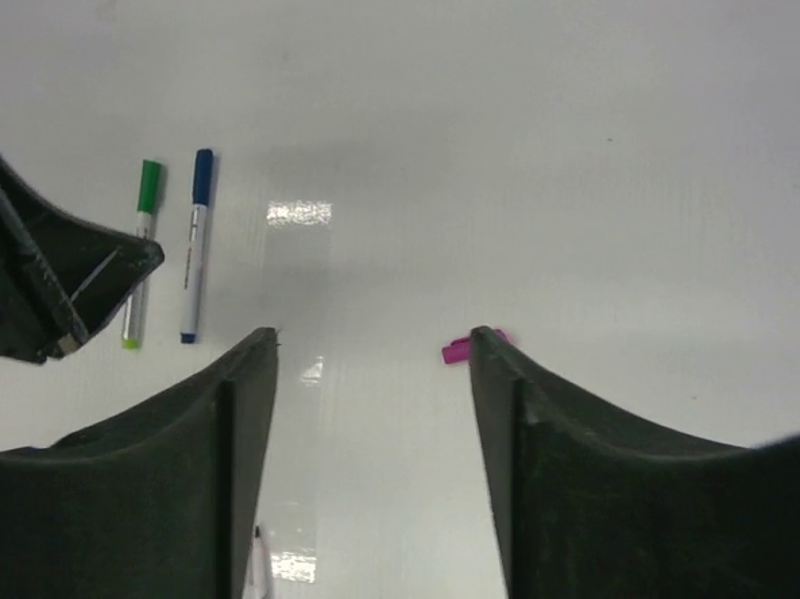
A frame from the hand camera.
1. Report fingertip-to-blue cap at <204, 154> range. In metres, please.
0.288 meters
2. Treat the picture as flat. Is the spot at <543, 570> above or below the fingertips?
below
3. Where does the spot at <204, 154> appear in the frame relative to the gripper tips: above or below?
above
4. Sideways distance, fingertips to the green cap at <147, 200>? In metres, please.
0.168 meters left
